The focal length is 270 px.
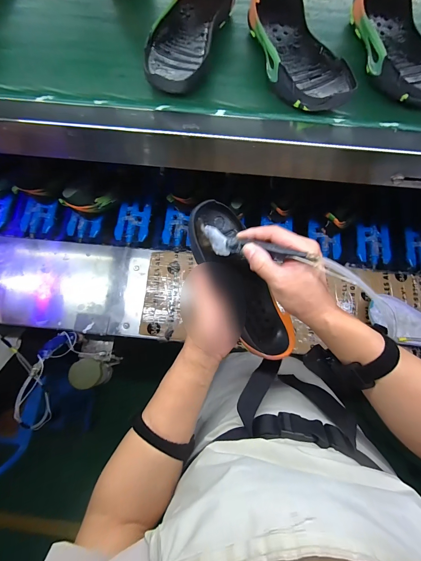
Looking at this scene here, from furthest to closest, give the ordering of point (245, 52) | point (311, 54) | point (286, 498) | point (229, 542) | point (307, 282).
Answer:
point (245, 52) > point (311, 54) > point (307, 282) > point (286, 498) > point (229, 542)

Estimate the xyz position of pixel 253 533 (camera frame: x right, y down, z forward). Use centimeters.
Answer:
(2.9, 16.7, 18.1)

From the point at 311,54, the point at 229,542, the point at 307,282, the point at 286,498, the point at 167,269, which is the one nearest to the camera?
the point at 229,542

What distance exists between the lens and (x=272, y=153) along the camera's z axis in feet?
2.540

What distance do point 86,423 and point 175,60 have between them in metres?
1.437

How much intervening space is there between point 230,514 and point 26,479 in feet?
4.285

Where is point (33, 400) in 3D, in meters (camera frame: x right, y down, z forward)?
(-0.556, 0.378, 0.897)

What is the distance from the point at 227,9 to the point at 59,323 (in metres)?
0.748

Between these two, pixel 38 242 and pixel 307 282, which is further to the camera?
pixel 38 242

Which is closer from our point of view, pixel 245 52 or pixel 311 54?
pixel 311 54

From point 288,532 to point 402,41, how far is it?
61.1cm

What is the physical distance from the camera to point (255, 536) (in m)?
0.178

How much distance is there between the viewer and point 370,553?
0.528 ft

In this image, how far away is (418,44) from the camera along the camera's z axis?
15.19 inches

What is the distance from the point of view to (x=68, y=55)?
442 mm

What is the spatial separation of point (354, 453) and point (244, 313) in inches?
8.31

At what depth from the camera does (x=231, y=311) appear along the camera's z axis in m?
0.393

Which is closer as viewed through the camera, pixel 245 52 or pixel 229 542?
pixel 229 542

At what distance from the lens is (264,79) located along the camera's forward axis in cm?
40.4

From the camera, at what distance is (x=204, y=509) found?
0.211 metres

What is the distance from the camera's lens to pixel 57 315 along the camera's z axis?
747 mm

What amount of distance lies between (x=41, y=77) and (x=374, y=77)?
50.1cm

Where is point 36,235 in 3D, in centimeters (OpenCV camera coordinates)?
(-51.2, -13.5, 83.6)
